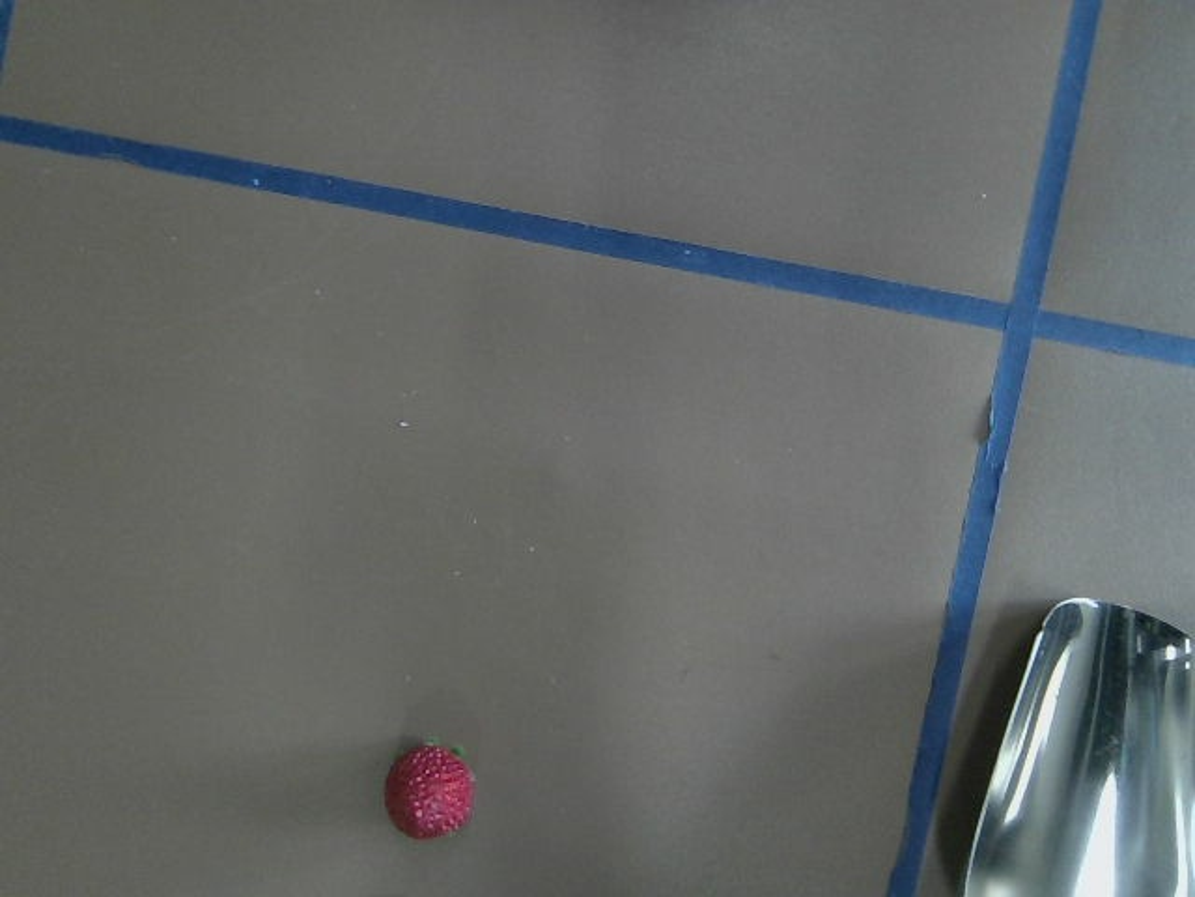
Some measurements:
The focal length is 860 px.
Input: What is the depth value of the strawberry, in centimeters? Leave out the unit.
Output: 30.1
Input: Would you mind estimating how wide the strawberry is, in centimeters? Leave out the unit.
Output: 3.1
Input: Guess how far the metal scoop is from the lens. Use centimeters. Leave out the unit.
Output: 29.1
